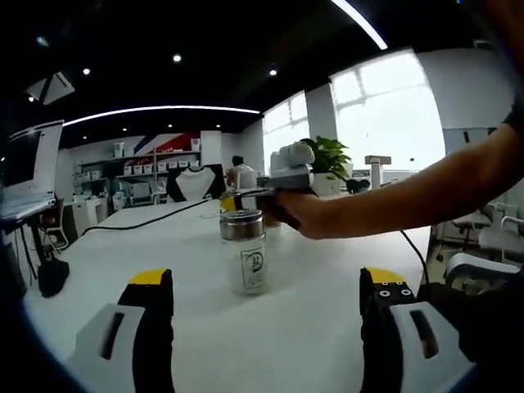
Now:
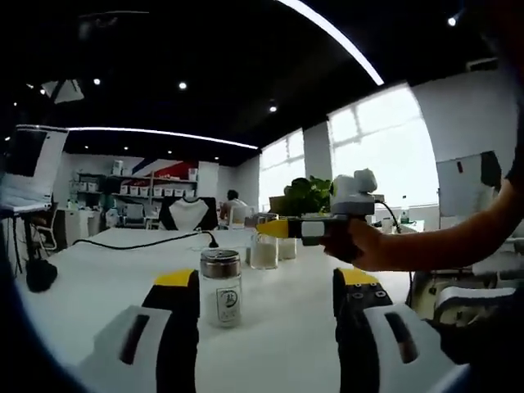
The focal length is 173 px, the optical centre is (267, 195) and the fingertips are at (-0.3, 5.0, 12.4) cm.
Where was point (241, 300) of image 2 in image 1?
[266, 262]
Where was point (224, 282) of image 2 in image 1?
[248, 244]
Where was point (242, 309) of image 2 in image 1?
[268, 273]
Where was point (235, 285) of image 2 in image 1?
[260, 246]
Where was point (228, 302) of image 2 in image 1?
[253, 266]
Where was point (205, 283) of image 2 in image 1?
[225, 248]
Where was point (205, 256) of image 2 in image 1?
[225, 217]
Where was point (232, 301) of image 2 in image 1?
[258, 265]
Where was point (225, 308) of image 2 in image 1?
[251, 273]
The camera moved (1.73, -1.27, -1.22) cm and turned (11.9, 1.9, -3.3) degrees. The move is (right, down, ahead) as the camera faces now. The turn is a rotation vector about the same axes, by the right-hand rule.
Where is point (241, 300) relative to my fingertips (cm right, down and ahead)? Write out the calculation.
Match in image 1: (266, 262)
Lens distortion: too large to triangulate
Depth ≈ 16.5 cm
Right of the camera ≈ -3.0 cm
Down from the camera ≈ 11.6 cm
Offset = (right, down, depth) - fingertips = (-3.0, 11.6, 16.5) - (-0.3, 5.0, 12.4) = (-2.7, 6.6, 4.1) cm
Is that point where the fingertips would close? no
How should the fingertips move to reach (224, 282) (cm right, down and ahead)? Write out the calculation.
Match in image 1: (248, 244)
Lens distortion: too large to triangulate
Depth ≈ 15.3 cm
Right of the camera ≈ -4.3 cm
Down from the camera ≈ 8.7 cm
Offset = (right, down, depth) - fingertips = (-4.3, 8.7, 15.3) - (-0.3, 5.0, 12.4) = (-4.0, 3.7, 2.9) cm
Is that point where the fingertips would close? no
